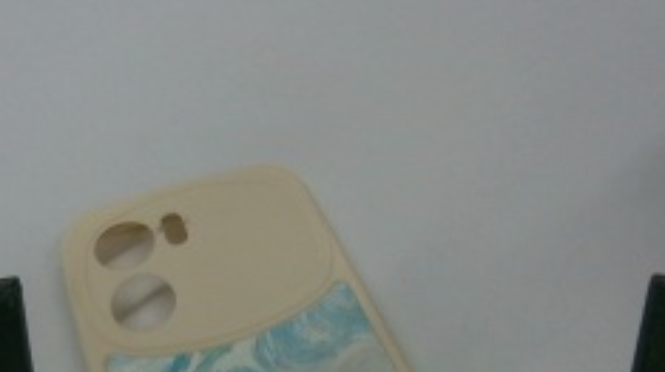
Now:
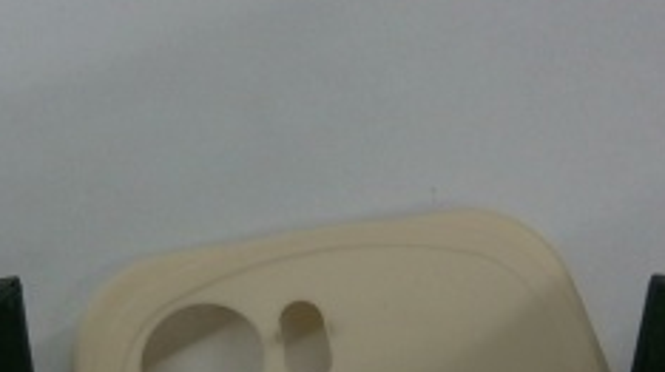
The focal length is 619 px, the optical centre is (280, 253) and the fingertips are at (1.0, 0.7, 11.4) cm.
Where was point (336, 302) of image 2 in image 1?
[189, 211]
